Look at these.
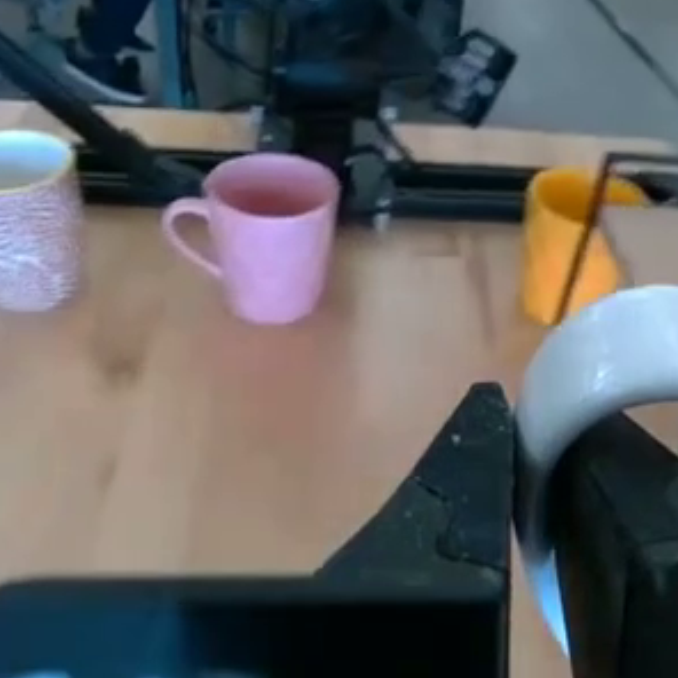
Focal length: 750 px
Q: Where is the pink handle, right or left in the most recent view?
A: left
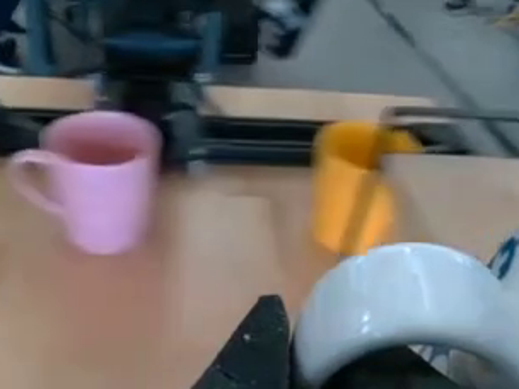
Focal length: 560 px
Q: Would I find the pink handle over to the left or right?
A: left
